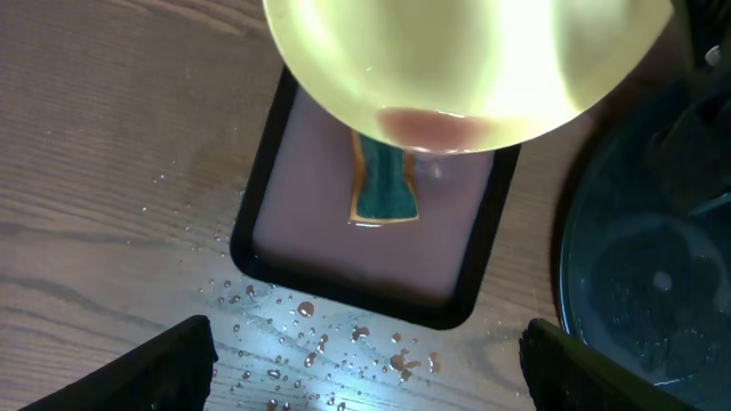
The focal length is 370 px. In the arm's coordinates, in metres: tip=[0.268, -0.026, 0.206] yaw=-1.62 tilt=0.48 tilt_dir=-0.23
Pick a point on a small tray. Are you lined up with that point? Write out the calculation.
Small tray: pixel (402, 301)
Going straight down, the gripper lands at: (343, 251)
Offset right in the image: about 0.050 m
Offset up in the image: about -0.044 m
Image right, in the arm's axes = (cos(yaw), sin(yaw)) = (cos(-1.62), sin(-1.62)) = (-0.049, -0.999)
Image up, in the arm's axes = (-sin(yaw), cos(yaw)) = (0.999, -0.049)
Move = offset right * image right + offset up * image up = 0.050 * (-0.049, -0.999) + (-0.044) * (0.999, -0.049) = (-0.046, -0.048) m
Goal = tip + move = (0.268, -0.026) + (-0.046, -0.048) = (0.222, -0.074) m
Length of the move = sqrt((-0.046)^2 + (-0.048)^2) = 0.066 m
Lined up (within 0.02 m)? 0.066 >= 0.02, so no
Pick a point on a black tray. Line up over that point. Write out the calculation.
Black tray: pixel (442, 317)
Going straight down, the gripper lands at: (343, 251)
Offset right in the image: about 0.085 m
Offset up in the image: about -0.057 m
Image right, in the arm's axes = (cos(yaw), sin(yaw)) = (cos(-1.62), sin(-1.62)) = (-0.049, -0.999)
Image up, in the arm's axes = (-sin(yaw), cos(yaw)) = (0.999, -0.049)
Move = offset right * image right + offset up * image up = 0.085 * (-0.049, -0.999) + (-0.057) * (0.999, -0.049) = (-0.061, -0.082) m
Goal = tip + move = (0.268, -0.026) + (-0.061, -0.082) = (0.207, -0.108) m
Length of the move = sqrt((-0.061)^2 + (-0.082)^2) = 0.102 m
Lined up already (within 0.02 m)? 0.102 >= 0.02, so no
